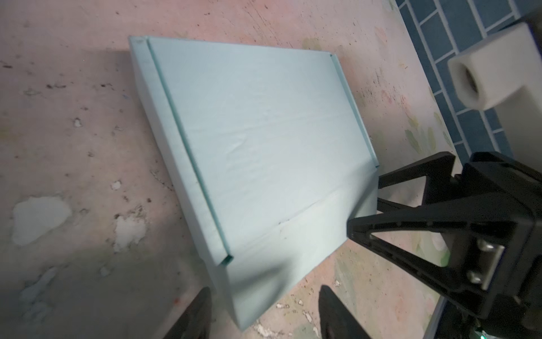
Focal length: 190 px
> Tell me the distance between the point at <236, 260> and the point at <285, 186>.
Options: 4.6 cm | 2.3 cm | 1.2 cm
4.6 cm
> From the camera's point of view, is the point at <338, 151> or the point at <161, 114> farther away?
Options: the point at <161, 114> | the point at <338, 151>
the point at <338, 151>
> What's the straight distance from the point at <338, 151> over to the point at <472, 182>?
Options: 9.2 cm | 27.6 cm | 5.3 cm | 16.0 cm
9.2 cm
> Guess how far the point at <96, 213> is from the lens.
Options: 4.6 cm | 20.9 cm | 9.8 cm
9.8 cm
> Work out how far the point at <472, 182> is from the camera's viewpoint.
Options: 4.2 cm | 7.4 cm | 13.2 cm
13.2 cm
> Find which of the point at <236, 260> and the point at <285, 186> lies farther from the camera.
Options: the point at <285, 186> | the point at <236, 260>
the point at <285, 186>
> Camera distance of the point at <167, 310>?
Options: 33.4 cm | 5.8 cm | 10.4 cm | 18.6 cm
10.4 cm
